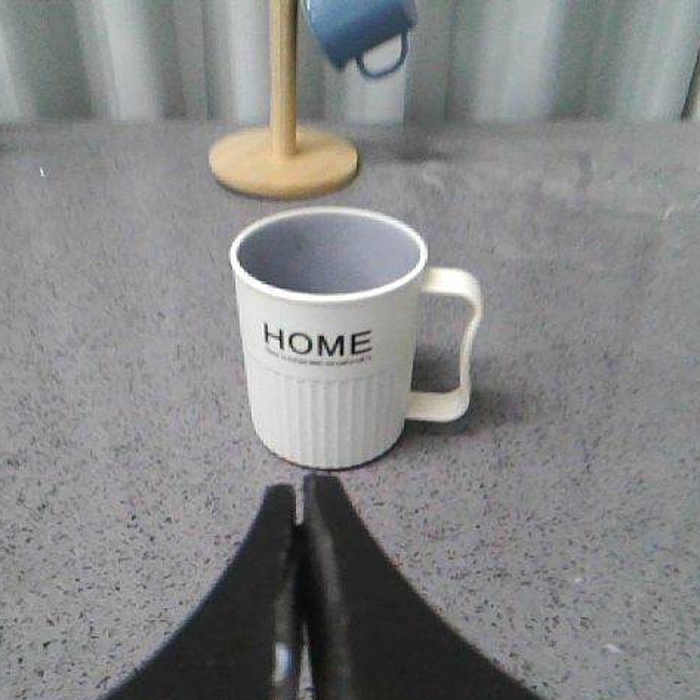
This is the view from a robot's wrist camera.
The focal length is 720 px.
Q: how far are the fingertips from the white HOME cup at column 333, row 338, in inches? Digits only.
6.3
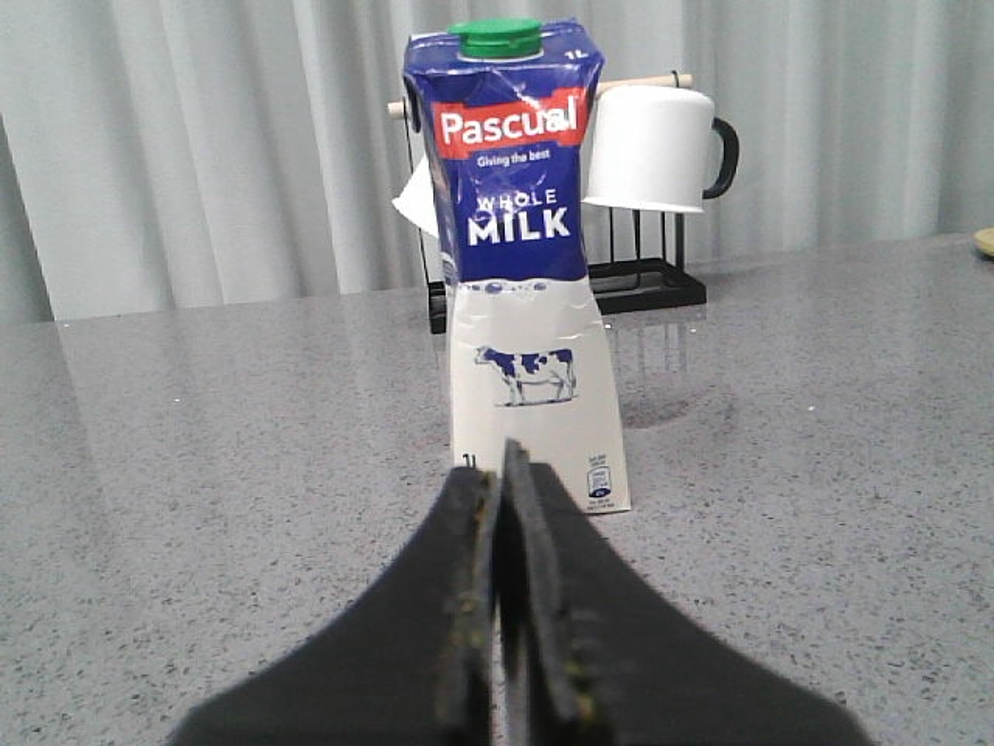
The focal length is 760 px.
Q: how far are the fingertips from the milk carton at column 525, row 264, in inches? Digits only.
6.8
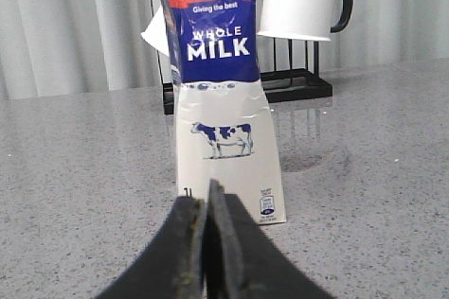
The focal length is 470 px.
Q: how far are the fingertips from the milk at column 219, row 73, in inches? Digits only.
6.8
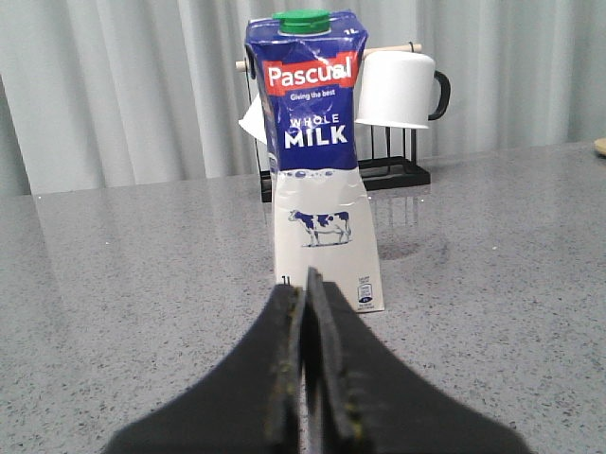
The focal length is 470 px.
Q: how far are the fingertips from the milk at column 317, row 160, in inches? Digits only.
6.8
